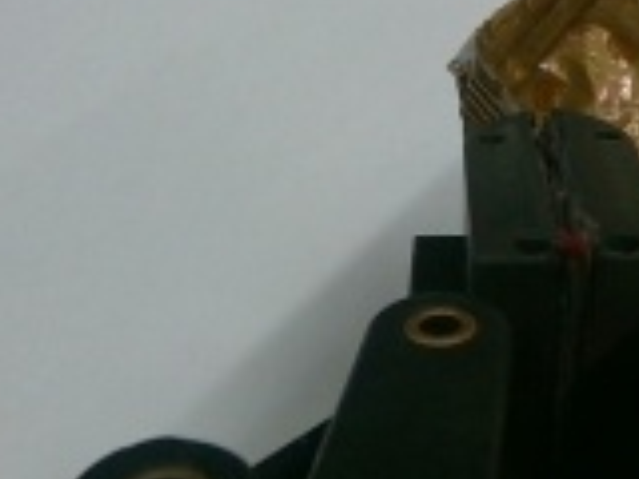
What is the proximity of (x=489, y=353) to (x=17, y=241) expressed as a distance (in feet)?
0.719

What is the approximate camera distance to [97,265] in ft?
0.840

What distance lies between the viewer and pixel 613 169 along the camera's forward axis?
0.089 meters

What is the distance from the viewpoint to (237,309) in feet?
0.792

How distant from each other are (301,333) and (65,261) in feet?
0.239

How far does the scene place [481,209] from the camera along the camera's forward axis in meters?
0.085

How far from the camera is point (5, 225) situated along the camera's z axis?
0.268 m

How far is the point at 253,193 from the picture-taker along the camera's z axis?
10.24 inches

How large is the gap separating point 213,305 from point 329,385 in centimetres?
4.0

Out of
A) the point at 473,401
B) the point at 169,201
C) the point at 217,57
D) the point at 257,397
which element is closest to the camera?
the point at 473,401

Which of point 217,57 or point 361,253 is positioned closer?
point 361,253

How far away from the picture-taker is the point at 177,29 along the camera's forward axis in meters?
0.300

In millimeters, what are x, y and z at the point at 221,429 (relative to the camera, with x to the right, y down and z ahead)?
(-23, 46, 225)

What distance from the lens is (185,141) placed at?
0.274 metres

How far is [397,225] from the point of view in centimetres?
24.7

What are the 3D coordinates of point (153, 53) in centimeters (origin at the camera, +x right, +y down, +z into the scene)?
(-5.4, -6.2, 29.6)

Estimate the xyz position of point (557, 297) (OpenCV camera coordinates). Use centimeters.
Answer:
(2.2, 0.5, 7.7)

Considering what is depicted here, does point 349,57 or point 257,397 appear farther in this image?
point 349,57

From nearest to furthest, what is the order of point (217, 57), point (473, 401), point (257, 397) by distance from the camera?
1. point (473, 401)
2. point (257, 397)
3. point (217, 57)

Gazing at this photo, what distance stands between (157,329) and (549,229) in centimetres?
17.6

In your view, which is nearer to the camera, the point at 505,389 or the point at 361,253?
the point at 505,389

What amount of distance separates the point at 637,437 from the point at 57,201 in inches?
8.64

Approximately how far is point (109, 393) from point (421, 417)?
0.604 feet
